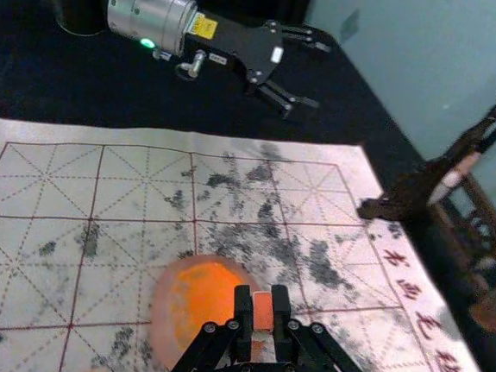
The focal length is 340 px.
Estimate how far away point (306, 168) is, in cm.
43.9
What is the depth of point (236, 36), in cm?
33.7
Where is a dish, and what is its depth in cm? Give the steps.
Position in the image: (165, 318)
Opposite edges: (149, 334), (233, 263)
Apparent span = sqrt((233 - 149)^2 + (334 - 263)^2) = 110 px
Actual span ≈ 9.0 cm
Distance from the camera = focal length * actual span / apparent span = 340 * 9.0 / 110 = 27.8 cm
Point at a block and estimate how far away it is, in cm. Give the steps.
Position in the image: (263, 304)
Opposite edges: (261, 291), (263, 330)
Apparent span = sqrt((263 - 261)^2 + (330 - 291)^2) = 39 px
Actual span ≈ 1.7 cm
Distance from the camera = focal length * actual span / apparent span = 340 * 1.7 / 39 = 14.8 cm
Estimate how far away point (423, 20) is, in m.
0.523
